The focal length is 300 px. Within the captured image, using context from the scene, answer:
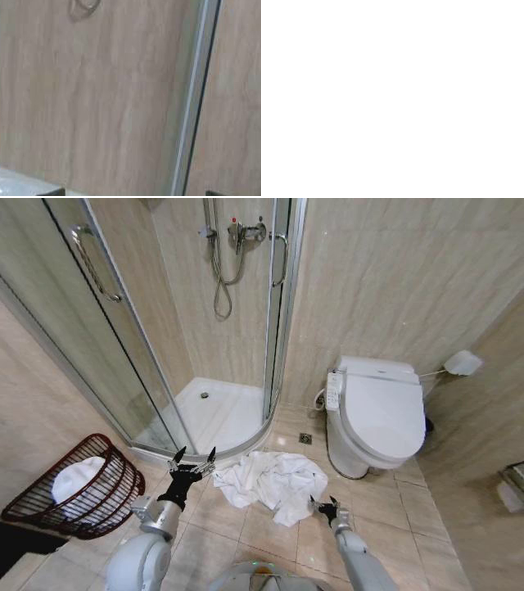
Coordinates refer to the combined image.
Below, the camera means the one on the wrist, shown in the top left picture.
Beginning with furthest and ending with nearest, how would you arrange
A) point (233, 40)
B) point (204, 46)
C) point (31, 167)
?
point (31, 167)
point (233, 40)
point (204, 46)

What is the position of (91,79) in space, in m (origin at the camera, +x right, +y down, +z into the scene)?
(-0.164, -0.059, 1.244)

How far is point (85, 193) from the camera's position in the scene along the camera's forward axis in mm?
1298

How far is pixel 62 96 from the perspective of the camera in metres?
1.262

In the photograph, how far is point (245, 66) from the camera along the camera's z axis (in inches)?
46.91

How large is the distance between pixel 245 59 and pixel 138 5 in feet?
1.484

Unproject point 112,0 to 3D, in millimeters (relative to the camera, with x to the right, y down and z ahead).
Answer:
(-74, -297, 1202)

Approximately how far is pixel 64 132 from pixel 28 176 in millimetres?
229

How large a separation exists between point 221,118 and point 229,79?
123 millimetres

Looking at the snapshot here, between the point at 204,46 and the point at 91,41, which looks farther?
the point at 91,41

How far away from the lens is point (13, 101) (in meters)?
1.284

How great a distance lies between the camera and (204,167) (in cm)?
125.2

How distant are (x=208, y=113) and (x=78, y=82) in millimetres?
548

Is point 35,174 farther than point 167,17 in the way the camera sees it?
Yes

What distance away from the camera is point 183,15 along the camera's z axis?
3.782ft

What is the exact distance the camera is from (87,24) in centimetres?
122.0

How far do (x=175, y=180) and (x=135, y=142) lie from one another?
1.390 ft

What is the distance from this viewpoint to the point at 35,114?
1.283m

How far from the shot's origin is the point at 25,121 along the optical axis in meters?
1.290

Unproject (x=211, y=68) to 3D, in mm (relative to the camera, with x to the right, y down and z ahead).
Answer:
(322, -88, 1188)

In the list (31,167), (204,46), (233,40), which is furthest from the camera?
(31,167)

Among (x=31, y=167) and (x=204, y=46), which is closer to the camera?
(x=204, y=46)

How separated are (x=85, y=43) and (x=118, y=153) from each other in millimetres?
374
